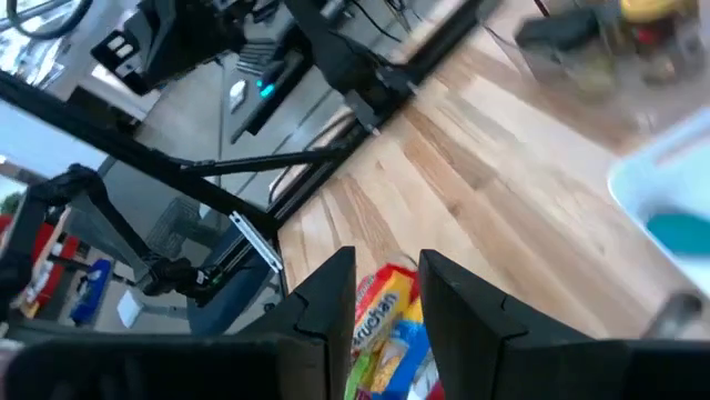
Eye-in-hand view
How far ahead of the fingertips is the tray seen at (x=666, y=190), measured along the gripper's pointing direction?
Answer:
20.4 cm
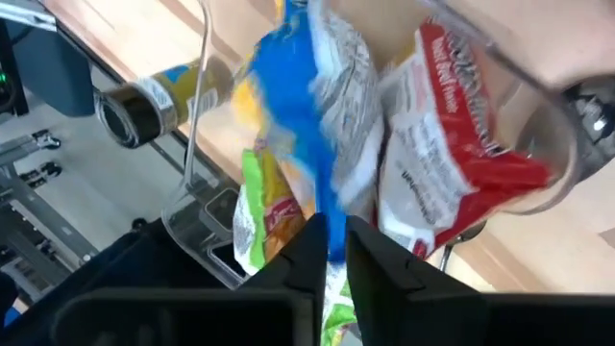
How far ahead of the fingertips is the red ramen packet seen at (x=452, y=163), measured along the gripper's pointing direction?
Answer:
0.8 cm
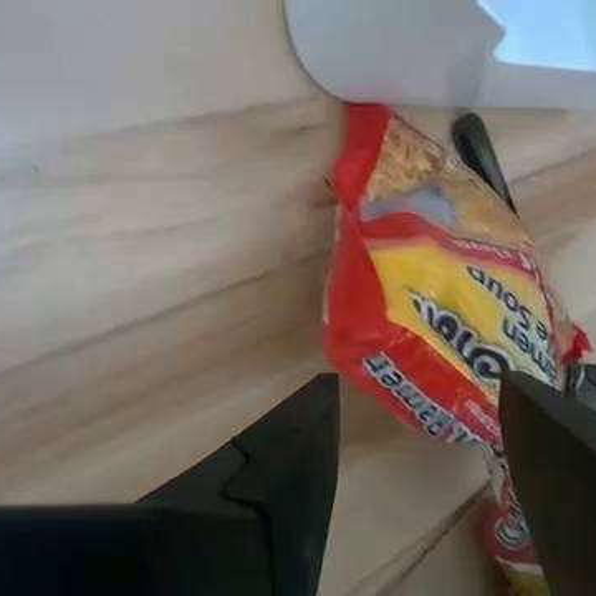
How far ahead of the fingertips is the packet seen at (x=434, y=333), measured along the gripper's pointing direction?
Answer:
3.5 cm
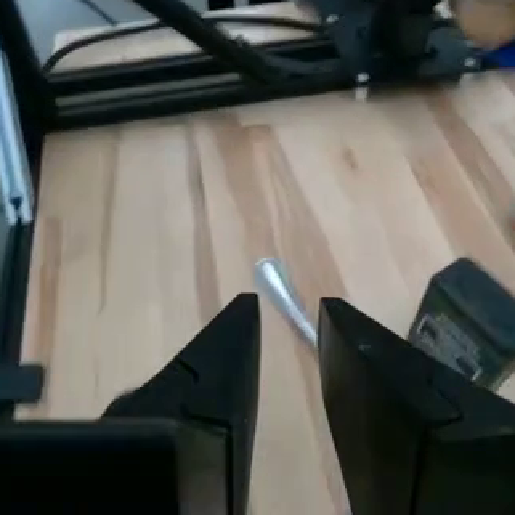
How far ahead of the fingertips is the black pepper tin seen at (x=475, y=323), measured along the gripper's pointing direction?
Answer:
13.9 cm
